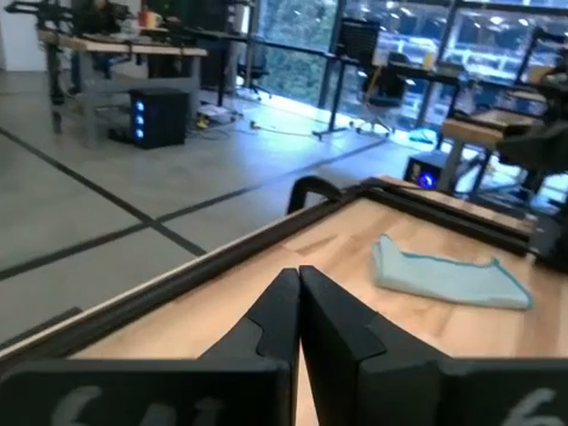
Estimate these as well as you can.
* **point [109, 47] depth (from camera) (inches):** 107
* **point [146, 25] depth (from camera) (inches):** 121
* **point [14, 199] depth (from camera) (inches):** 83
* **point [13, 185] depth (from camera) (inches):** 89
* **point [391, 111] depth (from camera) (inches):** 181
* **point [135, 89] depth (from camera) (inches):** 120
